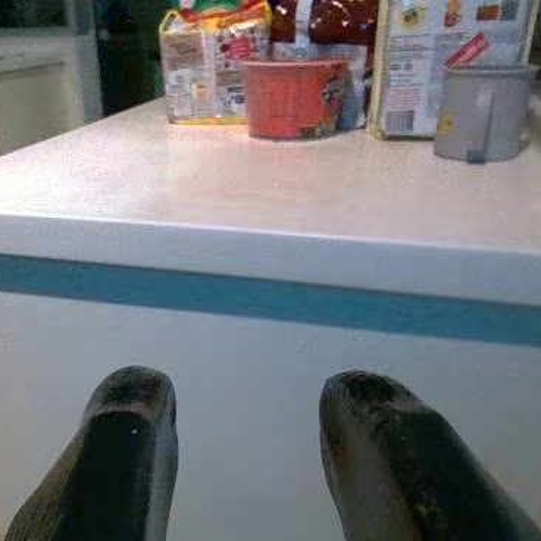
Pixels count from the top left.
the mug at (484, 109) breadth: 7.6 centimeters
